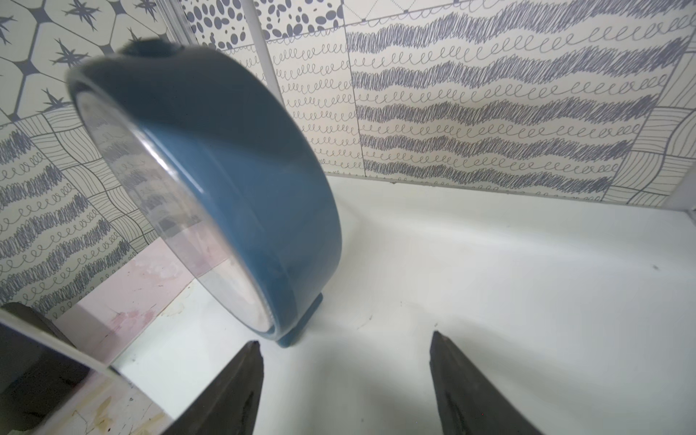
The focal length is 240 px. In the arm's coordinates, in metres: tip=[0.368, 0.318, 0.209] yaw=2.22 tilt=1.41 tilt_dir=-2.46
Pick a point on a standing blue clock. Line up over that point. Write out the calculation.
Standing blue clock: at (226, 180)
Spot straight below the gripper: below the image
Offset right in the image ≈ -0.022 m
Offset up in the image ≈ 0.013 m
Image right, in the arm's axes = (cos(yaw), sin(yaw)) = (cos(2.22), sin(2.22)) = (-0.605, 0.797)
Image up, in the arm's axes = (-sin(yaw), cos(yaw)) = (-0.797, -0.605)
Move = offset right * image right + offset up * image up = -0.022 * (-0.605, 0.797) + 0.013 * (-0.797, -0.605) = (0.003, -0.025) m
Goal = tip + move = (0.368, 0.318) + (0.003, -0.025) = (0.371, 0.293) m
Length of the move = sqrt(0.003^2 + (-0.025)^2) = 0.025 m
Lined up to begin with (within 0.02 m)? 0.025 >= 0.02, so no
